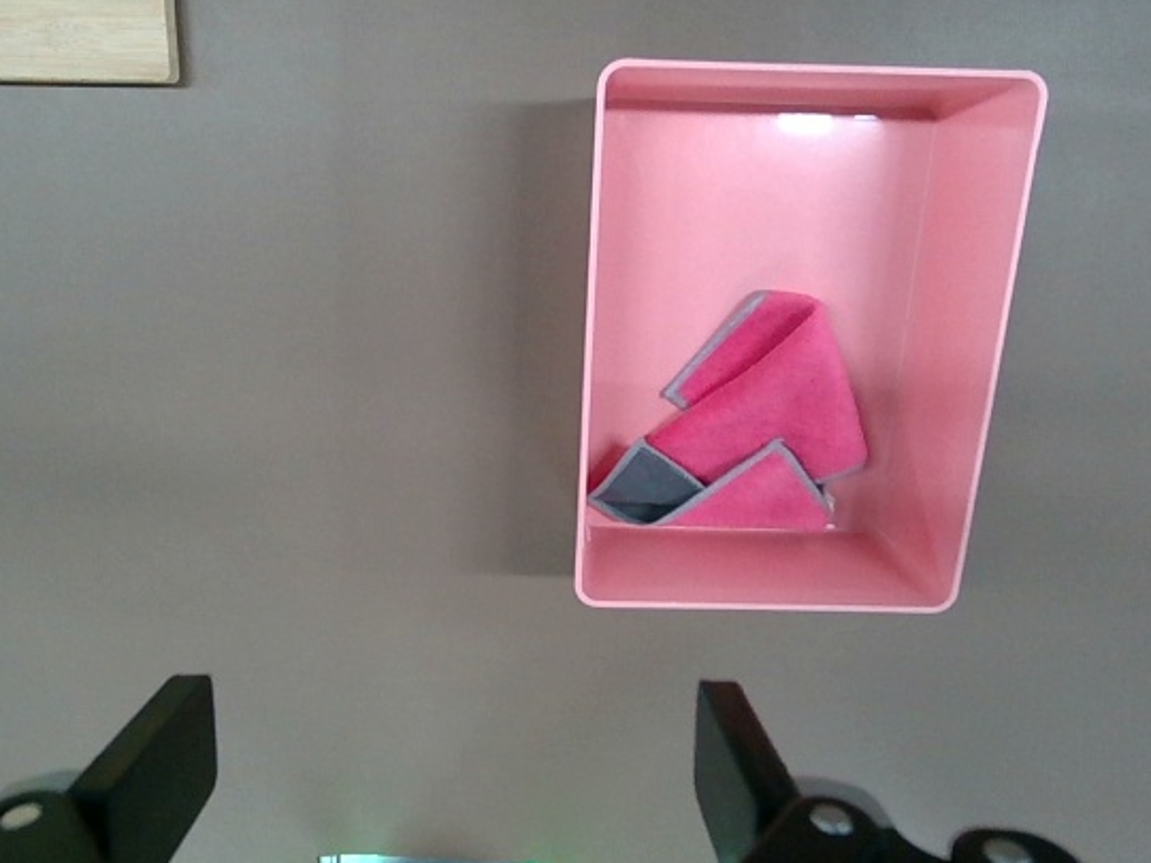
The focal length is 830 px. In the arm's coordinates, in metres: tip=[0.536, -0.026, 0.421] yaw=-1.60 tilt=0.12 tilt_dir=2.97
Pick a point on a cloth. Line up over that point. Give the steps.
Cloth: pixel (747, 429)
Spot straight below the gripper: (506, 343)
Error right in the image ≈ 0.166 m
Error up in the image ≈ -0.060 m
Image right, in the arm's axes = (cos(yaw), sin(yaw)) = (cos(-1.60), sin(-1.60)) = (-0.029, -1.000)
Image up, in the arm's axes = (-sin(yaw), cos(yaw)) = (1.000, -0.029)
Move = error right * image right + error up * image up = 0.166 * (-0.029, -1.000) + (-0.060) * (1.000, -0.029) = (-0.065, -0.164) m
New position = tip + move = (0.536, -0.026) + (-0.065, -0.164) = (0.471, -0.190) m
Distance to move = sqrt((-0.065)^2 + (-0.164)^2) = 0.176 m
Lined up before the move (within 0.02 m)? 0.176 >= 0.02, so no
